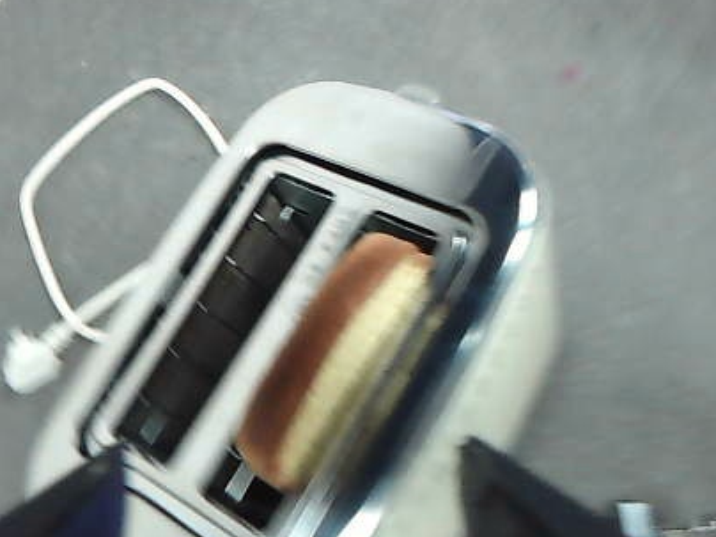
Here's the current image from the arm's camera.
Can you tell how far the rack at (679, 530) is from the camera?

The camera is 43.4 cm from the rack at (679, 530).

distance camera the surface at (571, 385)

47.8 cm.

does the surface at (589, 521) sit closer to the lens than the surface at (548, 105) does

Yes.

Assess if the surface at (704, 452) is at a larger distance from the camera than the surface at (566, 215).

No.

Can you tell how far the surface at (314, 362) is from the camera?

The surface at (314, 362) sits about 28.4 cm away.

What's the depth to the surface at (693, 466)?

I'd say 44.5 cm.

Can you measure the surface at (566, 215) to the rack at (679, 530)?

Just about 19.5 cm.

